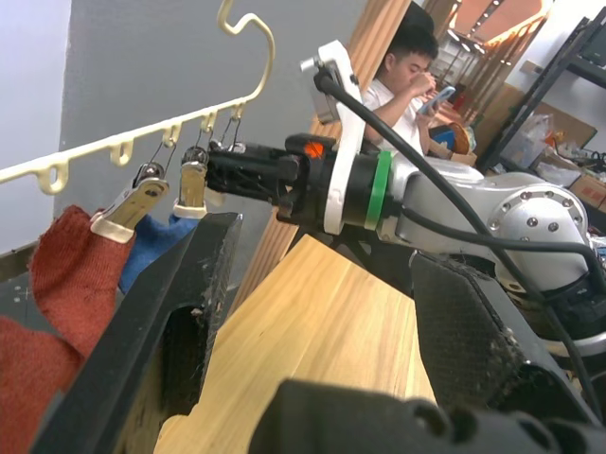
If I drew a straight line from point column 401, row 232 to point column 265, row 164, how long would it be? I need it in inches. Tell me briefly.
It's about 3.7 in.

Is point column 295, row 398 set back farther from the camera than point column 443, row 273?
no

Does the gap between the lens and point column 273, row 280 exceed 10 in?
yes

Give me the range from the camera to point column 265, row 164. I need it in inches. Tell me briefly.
Roughly 8.8 in from the viewpoint.

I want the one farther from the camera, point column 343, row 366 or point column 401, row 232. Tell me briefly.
Point column 343, row 366 is farther.

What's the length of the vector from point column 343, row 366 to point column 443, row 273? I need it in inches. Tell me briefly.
About 16.7 in apart.

